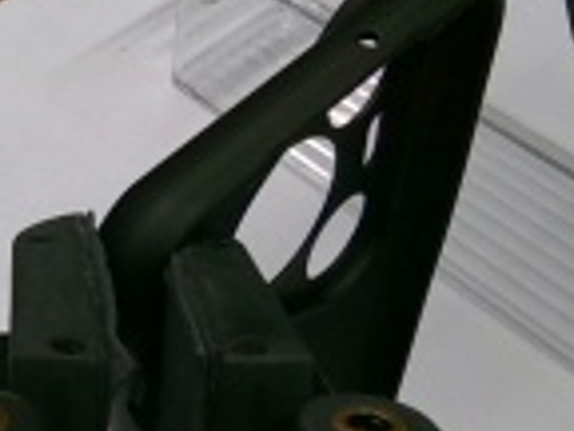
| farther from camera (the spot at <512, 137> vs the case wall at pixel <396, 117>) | the spot at <512, 137> |
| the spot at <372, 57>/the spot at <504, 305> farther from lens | the spot at <504, 305> |
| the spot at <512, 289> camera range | 34 centimeters |
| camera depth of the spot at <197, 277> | 9 centimeters |
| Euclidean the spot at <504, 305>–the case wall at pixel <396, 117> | 22 centimeters |
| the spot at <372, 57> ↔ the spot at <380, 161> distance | 4 centimeters |
